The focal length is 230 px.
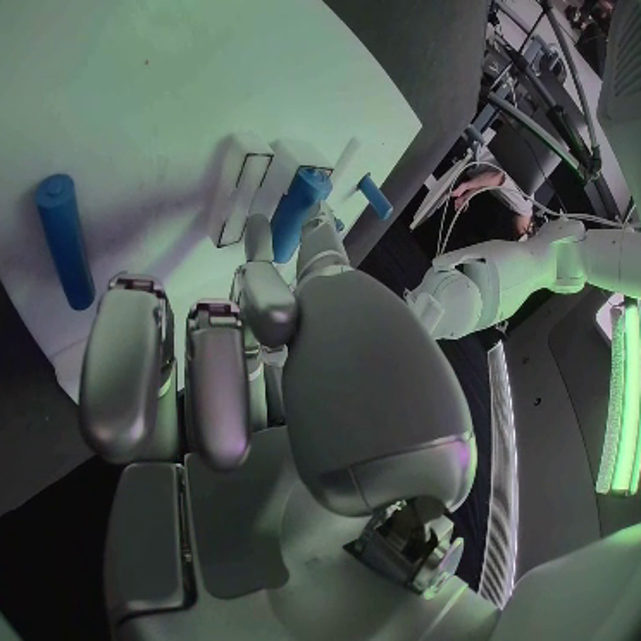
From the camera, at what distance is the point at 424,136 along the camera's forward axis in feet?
1.013

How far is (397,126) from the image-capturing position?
0.685 ft

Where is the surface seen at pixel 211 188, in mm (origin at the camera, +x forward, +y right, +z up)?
(105, -57, 54)

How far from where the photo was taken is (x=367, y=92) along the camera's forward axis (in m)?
0.134

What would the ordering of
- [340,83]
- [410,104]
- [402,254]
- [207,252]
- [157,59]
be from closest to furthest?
[157,59], [340,83], [207,252], [410,104], [402,254]

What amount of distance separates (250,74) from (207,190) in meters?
0.052

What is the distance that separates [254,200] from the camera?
121 millimetres

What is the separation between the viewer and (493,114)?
2.812 feet

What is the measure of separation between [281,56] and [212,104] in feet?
0.118

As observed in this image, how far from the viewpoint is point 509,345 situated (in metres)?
2.353

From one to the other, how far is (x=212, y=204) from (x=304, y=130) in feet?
0.217

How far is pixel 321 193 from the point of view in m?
0.127

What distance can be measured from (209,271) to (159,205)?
0.075 m

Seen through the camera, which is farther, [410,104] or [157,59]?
[410,104]

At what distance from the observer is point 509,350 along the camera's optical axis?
2310 millimetres

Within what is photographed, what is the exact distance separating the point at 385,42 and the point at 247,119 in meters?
0.107

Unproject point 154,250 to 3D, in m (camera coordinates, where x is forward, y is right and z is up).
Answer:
(0.103, -0.089, 0.028)

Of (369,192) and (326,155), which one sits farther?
(369,192)

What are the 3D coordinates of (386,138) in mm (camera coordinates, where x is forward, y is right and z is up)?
(212, 74, 152)

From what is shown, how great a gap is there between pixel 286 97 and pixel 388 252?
6.730ft

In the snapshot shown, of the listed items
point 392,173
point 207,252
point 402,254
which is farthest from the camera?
point 402,254

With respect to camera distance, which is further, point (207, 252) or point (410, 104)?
point (410, 104)

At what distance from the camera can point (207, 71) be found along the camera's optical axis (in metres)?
0.058
